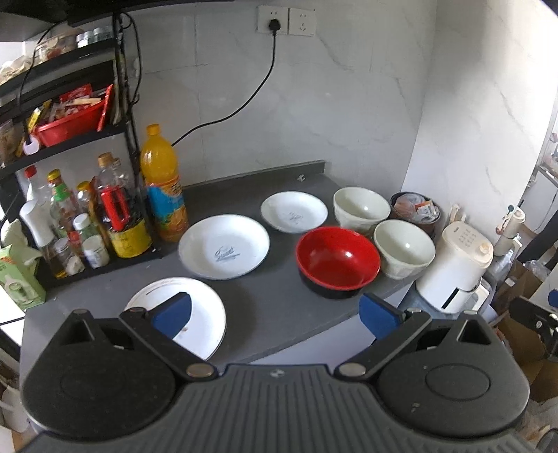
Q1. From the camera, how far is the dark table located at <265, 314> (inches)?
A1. 17.9

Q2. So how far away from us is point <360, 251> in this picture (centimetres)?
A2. 51.7

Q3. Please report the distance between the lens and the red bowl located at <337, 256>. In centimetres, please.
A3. 54.0

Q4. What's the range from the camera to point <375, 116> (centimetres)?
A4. 85.5

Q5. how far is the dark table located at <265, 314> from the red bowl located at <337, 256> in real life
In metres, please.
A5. 0.197

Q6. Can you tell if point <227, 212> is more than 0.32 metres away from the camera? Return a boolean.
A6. True

